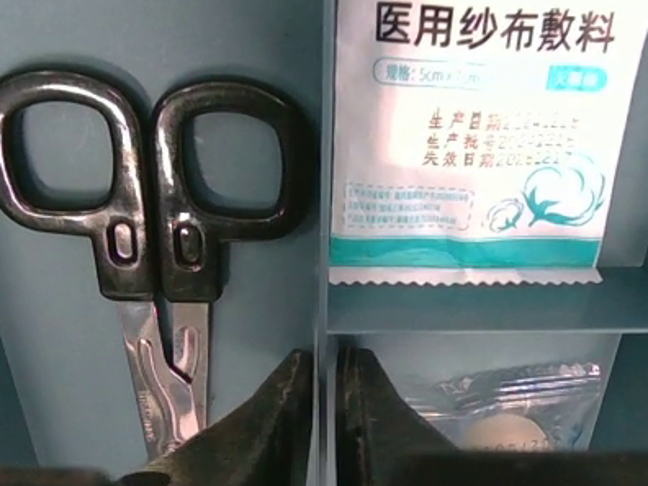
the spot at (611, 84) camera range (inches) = 4.9
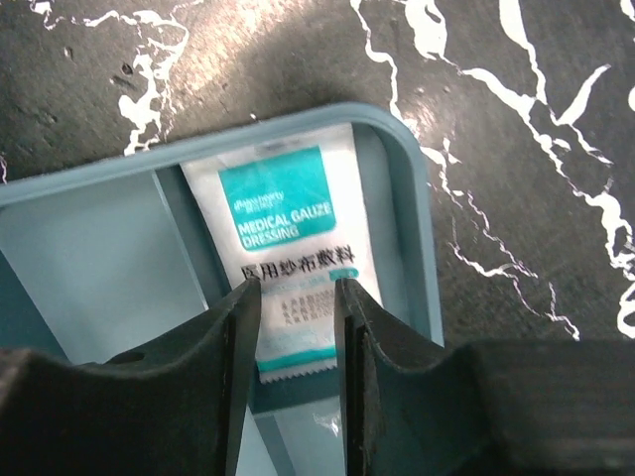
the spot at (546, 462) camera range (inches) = 1.1
